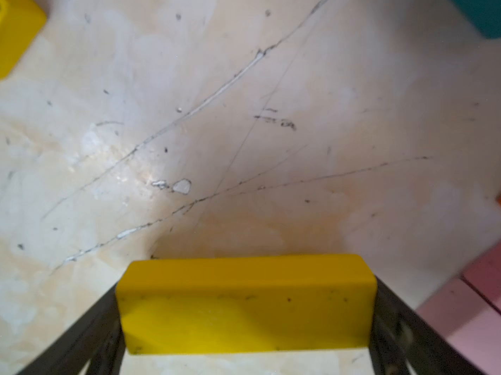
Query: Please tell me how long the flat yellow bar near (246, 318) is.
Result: 8.9 cm, roughly.
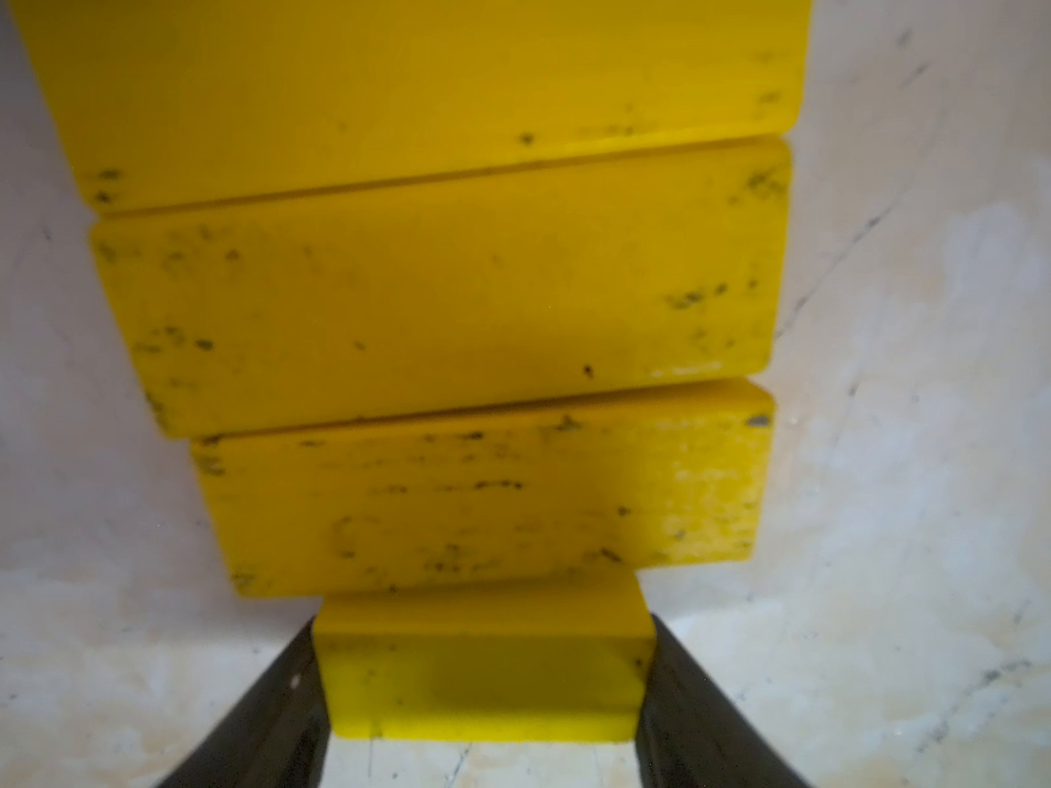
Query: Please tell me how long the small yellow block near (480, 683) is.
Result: 6.0 cm, roughly.
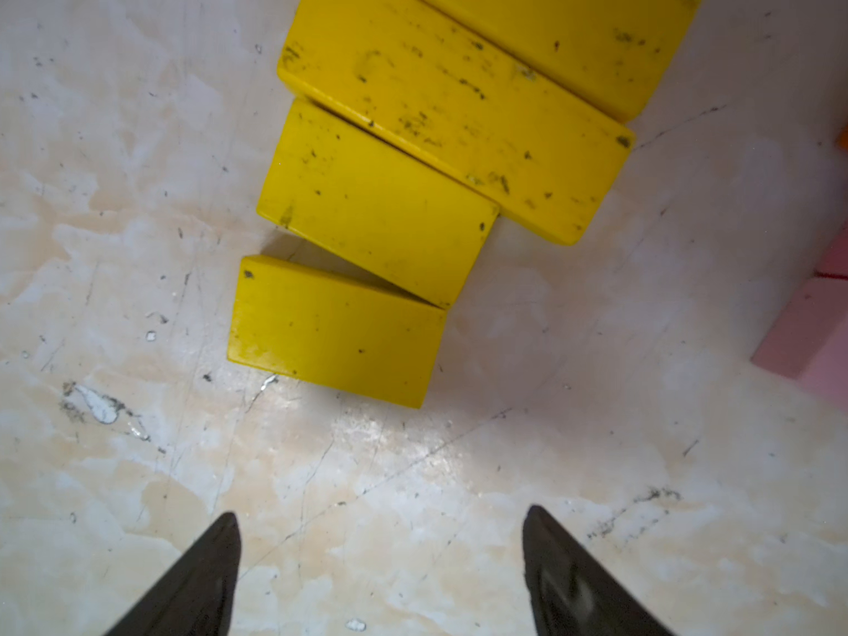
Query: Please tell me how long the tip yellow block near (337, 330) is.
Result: 6.0 cm, roughly.
